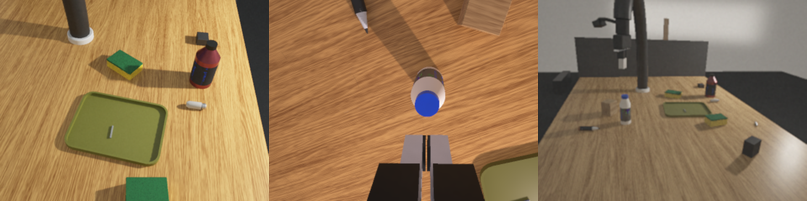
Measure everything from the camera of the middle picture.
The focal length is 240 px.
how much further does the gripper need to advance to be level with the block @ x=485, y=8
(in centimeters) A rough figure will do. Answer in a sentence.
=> The fingertips would come level with the block @ x=485, y=8 after a forward move of 18cm.
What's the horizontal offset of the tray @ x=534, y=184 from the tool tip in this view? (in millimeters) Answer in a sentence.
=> The arm's lateral step to align the jaws with the tray @ x=534, y=184 is 216mm right.
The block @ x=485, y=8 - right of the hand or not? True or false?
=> true
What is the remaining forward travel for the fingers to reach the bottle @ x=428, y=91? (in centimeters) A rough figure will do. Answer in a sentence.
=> The fingertips would come level with the bottle @ x=428, y=91 after a forward move of 13cm.
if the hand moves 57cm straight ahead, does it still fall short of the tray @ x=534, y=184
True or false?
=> false
